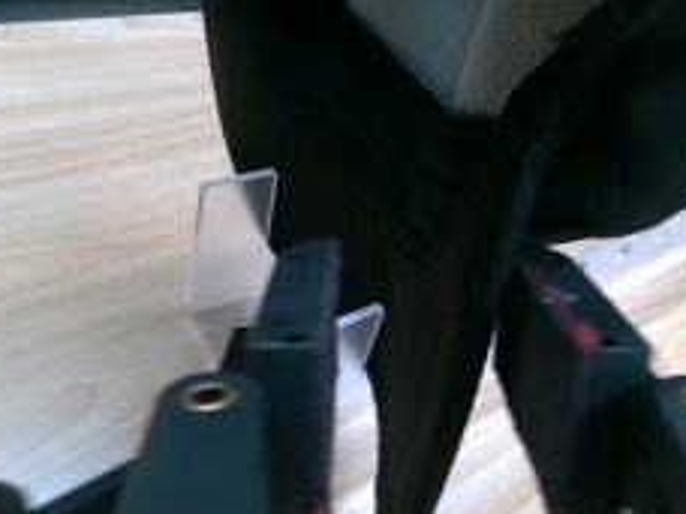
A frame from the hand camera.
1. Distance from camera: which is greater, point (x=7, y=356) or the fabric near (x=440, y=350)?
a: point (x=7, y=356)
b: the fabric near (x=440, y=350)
a: point (x=7, y=356)
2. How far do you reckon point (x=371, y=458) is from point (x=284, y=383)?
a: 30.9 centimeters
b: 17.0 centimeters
b: 17.0 centimeters
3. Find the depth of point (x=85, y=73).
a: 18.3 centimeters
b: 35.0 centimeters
b: 35.0 centimeters
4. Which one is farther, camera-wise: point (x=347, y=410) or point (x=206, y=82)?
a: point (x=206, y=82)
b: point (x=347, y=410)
a: point (x=206, y=82)
